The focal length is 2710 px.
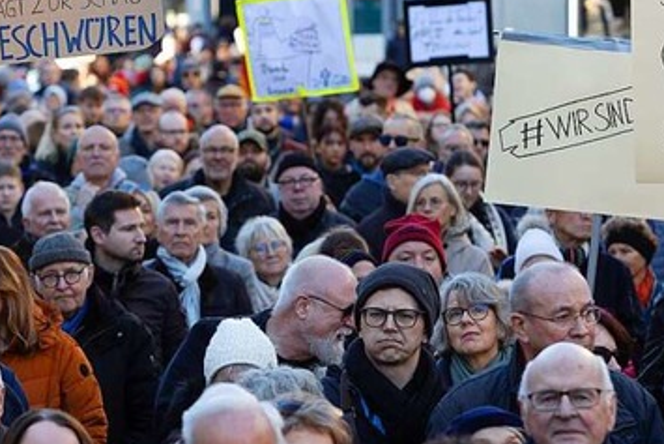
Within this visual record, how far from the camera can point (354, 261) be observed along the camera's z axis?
11.1 meters

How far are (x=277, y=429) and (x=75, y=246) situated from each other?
437cm

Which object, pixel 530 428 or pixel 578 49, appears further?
pixel 578 49

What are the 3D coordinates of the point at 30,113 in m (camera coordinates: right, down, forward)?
(-2.25, -0.81, 20.22)

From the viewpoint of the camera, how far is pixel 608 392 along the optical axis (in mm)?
6854

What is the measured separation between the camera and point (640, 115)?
8743 millimetres

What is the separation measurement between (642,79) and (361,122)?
872 centimetres

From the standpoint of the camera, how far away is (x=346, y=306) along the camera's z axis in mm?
9243

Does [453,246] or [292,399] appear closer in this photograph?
[292,399]

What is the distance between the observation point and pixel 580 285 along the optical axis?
846cm

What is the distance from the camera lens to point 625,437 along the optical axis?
7.87 metres

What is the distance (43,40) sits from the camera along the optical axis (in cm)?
943

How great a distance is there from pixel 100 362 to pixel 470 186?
4.06 meters

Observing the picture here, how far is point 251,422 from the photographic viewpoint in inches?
239

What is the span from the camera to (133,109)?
20.6 meters

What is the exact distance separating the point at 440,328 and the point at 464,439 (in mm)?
3032

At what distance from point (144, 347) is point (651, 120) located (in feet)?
8.24

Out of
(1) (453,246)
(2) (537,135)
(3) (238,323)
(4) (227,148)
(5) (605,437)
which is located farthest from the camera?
(4) (227,148)

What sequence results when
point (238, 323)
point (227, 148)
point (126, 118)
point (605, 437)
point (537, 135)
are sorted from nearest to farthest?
point (605, 437)
point (238, 323)
point (537, 135)
point (227, 148)
point (126, 118)

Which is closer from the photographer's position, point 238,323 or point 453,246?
point 238,323

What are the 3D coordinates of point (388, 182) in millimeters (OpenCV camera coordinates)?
(291, -204, 14097)

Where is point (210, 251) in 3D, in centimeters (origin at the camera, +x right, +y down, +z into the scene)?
(-56, 14, 1255)

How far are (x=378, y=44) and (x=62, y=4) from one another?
29502 millimetres
